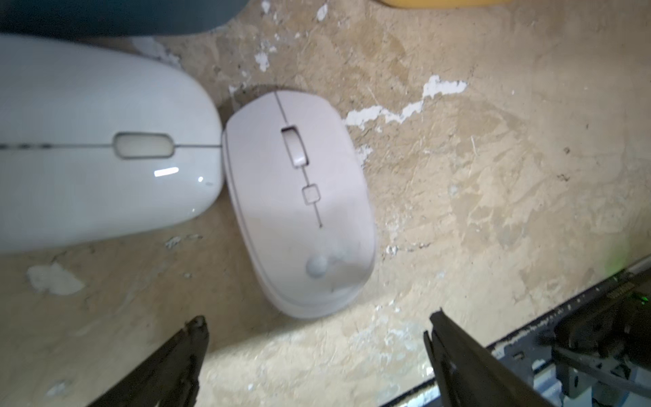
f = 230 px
How far should the hand move laterally to line up with the white mouse at x=295, y=175, in inches? Tell me briefly.
Roughly 0.4 inches to the left.

How far ahead, along the approach direction, is the white mouse at x=295, y=175 from the gripper fingers, in inches? Tell me briefly.
The white mouse at x=295, y=175: 0.8 inches.

